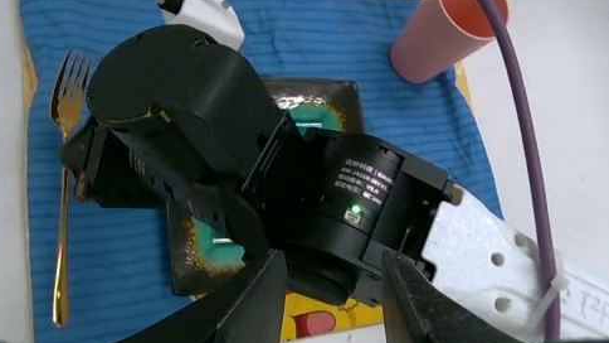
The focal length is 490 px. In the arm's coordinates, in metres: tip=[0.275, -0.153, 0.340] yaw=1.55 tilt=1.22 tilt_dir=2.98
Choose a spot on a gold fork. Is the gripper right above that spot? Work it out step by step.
Gold fork: at (67, 100)
Where the gripper would land: (210, 326)
Offset right in the picture ≈ -0.129 m
Offset up in the picture ≈ 0.164 m
Picture right, in the arm's axes = (cos(yaw), sin(yaw)) = (cos(1.55), sin(1.55)) = (0.021, 1.000)
Picture up, in the arm's axes = (-sin(yaw), cos(yaw)) = (-1.000, 0.021)
Move = offset right × picture right + offset up × picture up = -0.129 × (0.021, 1.000) + 0.164 × (-1.000, 0.021) = (-0.167, -0.126) m
Goal = tip + move = (0.275, -0.153) + (-0.167, -0.126) = (0.108, -0.279) m
Length of the move = √((-0.167)² + (-0.126)²) = 0.209 m
Lined up (within 0.02 m)? 0.209 ≥ 0.02, so no
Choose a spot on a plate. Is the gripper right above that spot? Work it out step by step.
Plate: at (204, 257)
Where the gripper would land: (210, 326)
Offset right in the picture ≈ -0.011 m
Offset up in the picture ≈ 0.059 m
Picture right, in the arm's axes = (cos(yaw), sin(yaw)) = (cos(1.55), sin(1.55)) = (0.021, 1.000)
Picture up, in the arm's axes = (-sin(yaw), cos(yaw)) = (-1.000, 0.021)
Move = offset right × picture right + offset up × picture up = -0.011 × (0.021, 1.000) + 0.059 × (-1.000, 0.021) = (-0.059, -0.010) m
Goal = tip + move = (0.275, -0.153) + (-0.059, -0.010) = (0.216, -0.163) m
Length of the move = √((-0.059)² + (-0.010)²) = 0.060 m
Lined up (within 0.02 m)? 0.060 ≥ 0.02, so no
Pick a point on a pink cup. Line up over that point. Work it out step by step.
Pink cup: at (448, 27)
Where the gripper would land: (210, 326)
Offset right in the picture ≈ 0.189 m
Offset up in the picture ≈ 0.277 m
Picture right, in the arm's axes = (cos(yaw), sin(yaw)) = (cos(1.55), sin(1.55)) = (0.021, 1.000)
Picture up, in the arm's axes = (-sin(yaw), cos(yaw)) = (-1.000, 0.021)
Move = offset right × picture right + offset up × picture up = 0.189 × (0.021, 1.000) + 0.277 × (-1.000, 0.021) = (-0.273, 0.195) m
Goal = tip + move = (0.275, -0.153) + (-0.273, 0.195) = (0.002, 0.042) m
Length of the move = √((-0.273)² + 0.195²) = 0.335 m
Already lined up (within 0.02 m)? 0.335 ≥ 0.02, so no
